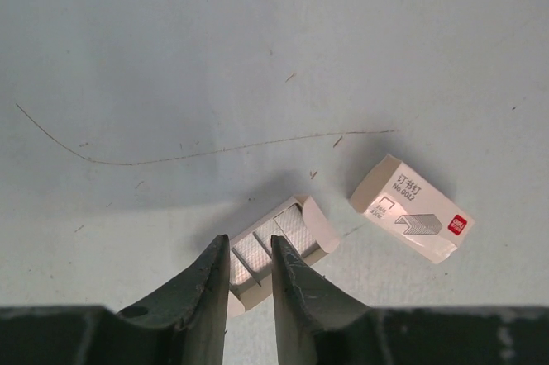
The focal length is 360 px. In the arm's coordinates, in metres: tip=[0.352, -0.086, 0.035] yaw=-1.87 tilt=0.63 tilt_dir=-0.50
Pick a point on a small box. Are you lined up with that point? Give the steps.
Small box: at (396, 198)
Going straight down, the gripper lands at: (242, 222)
Offset right in the picture ≈ 0.069 m
Offset up in the picture ≈ 0.014 m
Picture right, in the arm's axes = (cos(yaw), sin(yaw)) = (cos(-1.87), sin(-1.87)) = (-0.295, -0.956)
Picture up, in the arm's axes = (-sin(yaw), cos(yaw)) = (0.956, -0.295)
Move = offset right · picture right + offset up · picture up = 0.069 · (-0.295, -0.956) + 0.014 · (0.956, -0.295) = (-0.007, -0.070) m
Target = tip + move = (0.352, -0.086) + (-0.007, -0.070) = (0.345, -0.156) m
Distance to move = √((-0.007)² + (-0.070)²) = 0.070 m
Lined up (within 0.02 m)? 0.070 ≥ 0.02, so no
